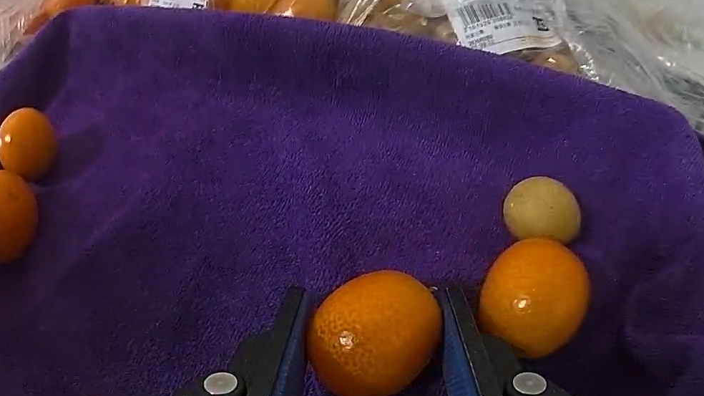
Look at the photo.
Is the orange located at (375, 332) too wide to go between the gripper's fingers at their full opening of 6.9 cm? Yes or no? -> No.
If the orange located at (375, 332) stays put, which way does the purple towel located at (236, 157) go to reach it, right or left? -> right
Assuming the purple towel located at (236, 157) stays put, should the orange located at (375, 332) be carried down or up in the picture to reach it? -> up
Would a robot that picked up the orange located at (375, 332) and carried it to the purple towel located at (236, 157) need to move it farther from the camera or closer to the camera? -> farther
